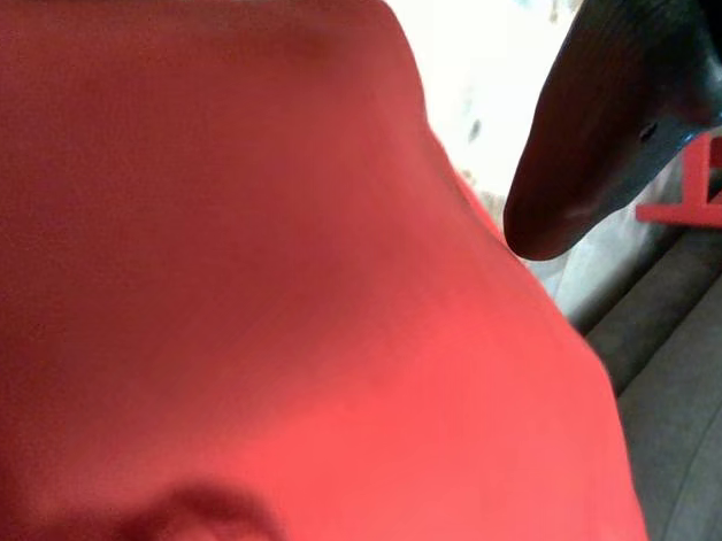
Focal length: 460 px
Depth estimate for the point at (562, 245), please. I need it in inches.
3.6 in
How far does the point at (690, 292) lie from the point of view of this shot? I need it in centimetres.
90.0 cm
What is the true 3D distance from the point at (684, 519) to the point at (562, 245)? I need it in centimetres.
73.1 cm
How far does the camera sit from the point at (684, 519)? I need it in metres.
0.608 m
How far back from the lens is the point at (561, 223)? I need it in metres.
0.084 m
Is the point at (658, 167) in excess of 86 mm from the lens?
nope
